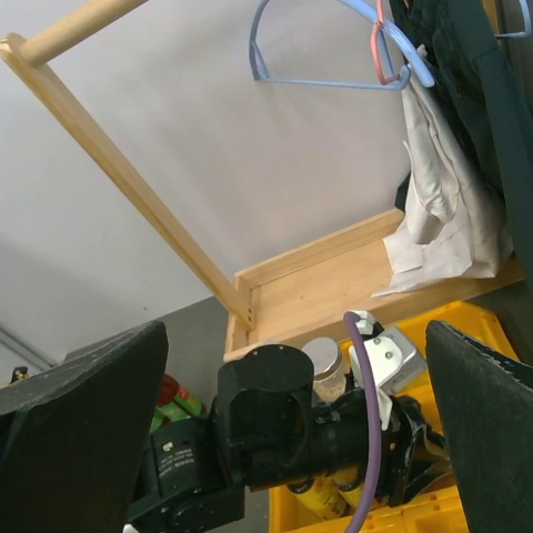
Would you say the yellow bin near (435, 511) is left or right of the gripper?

Pretty sure it's right.

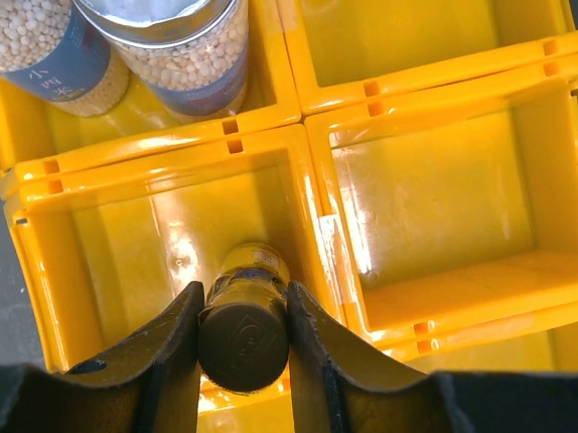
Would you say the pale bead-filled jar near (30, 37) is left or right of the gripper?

Pretty sure it's left.

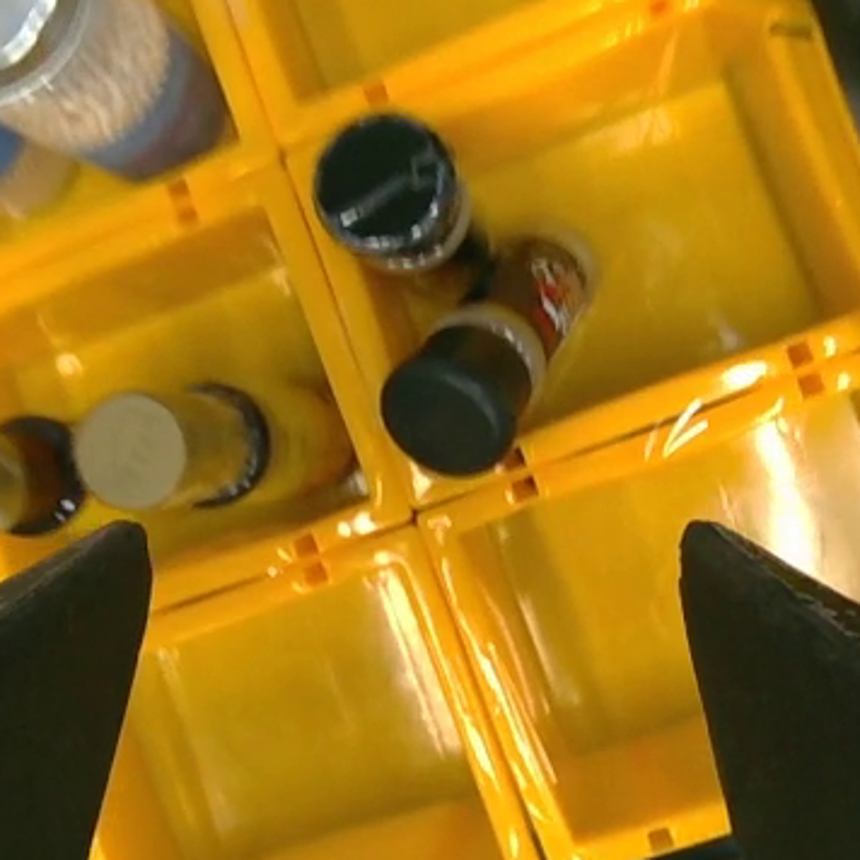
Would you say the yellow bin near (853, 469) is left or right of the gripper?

Pretty sure it's right.

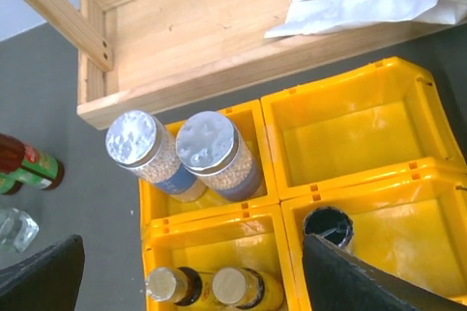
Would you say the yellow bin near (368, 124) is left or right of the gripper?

Pretty sure it's right.

